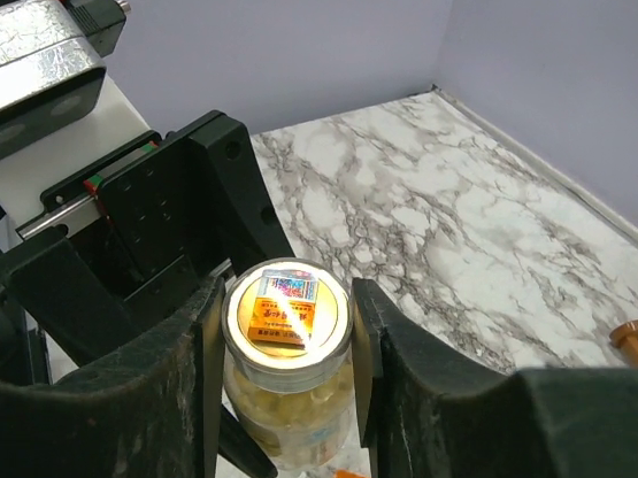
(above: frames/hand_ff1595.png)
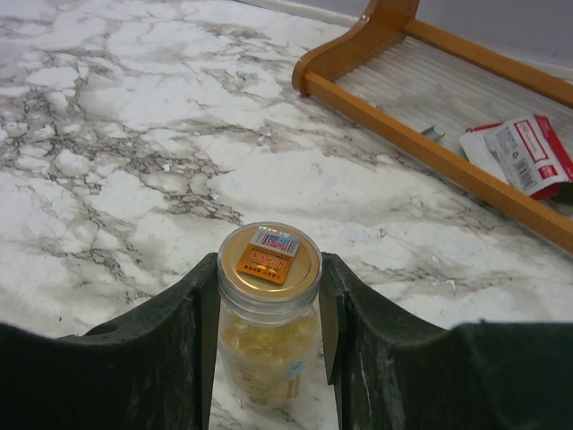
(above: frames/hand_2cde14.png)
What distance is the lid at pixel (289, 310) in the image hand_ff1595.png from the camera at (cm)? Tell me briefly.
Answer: The depth is 13 centimeters.
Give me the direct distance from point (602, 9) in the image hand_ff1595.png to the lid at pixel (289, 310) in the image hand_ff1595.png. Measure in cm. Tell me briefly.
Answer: Somewhere around 67 centimeters.
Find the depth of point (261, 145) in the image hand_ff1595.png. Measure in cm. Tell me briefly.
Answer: Estimated at 70 centimeters.
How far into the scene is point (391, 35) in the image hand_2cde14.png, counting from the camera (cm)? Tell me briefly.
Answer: About 40 centimeters from the camera.
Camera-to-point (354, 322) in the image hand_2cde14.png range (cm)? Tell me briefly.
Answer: Somewhere near 8 centimeters.
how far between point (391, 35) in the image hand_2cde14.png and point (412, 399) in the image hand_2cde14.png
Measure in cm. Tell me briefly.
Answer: approx 43 centimeters
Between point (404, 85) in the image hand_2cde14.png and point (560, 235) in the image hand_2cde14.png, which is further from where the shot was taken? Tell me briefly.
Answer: Point (404, 85) in the image hand_2cde14.png, by depth.
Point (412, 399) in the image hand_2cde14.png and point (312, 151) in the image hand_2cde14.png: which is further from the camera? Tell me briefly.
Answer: Point (312, 151) in the image hand_2cde14.png, I'd say.
